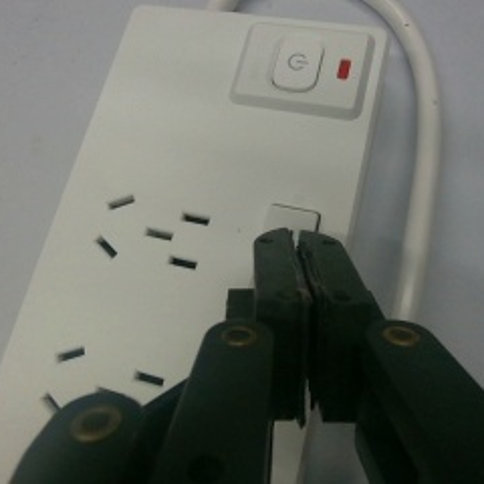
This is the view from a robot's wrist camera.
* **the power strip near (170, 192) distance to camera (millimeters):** 126
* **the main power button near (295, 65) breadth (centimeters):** 1.3
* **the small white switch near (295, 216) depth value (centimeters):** 11.8
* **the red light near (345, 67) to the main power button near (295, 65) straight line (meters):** 0.014
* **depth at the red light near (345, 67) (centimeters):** 12.5
